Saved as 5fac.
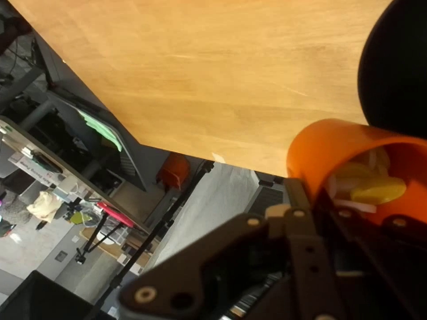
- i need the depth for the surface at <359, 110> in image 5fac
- 29.8 cm
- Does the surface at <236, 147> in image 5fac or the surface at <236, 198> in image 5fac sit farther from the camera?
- The surface at <236, 198> in image 5fac
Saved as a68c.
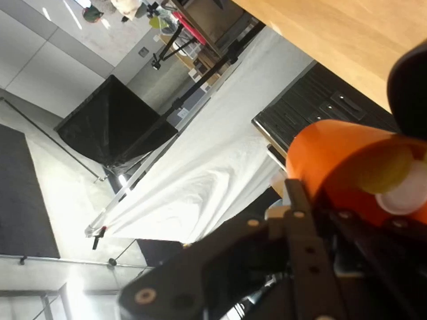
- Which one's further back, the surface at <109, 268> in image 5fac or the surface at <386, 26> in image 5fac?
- The surface at <109, 268> in image 5fac
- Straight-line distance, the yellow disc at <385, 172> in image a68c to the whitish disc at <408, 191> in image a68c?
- 1.5 cm
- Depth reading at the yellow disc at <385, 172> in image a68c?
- 15.2 cm
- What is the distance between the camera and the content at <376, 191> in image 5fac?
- 16.4 cm
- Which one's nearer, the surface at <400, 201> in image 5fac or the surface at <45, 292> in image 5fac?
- The surface at <400, 201> in image 5fac
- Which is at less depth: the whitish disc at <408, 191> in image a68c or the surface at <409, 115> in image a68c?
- The whitish disc at <408, 191> in image a68c
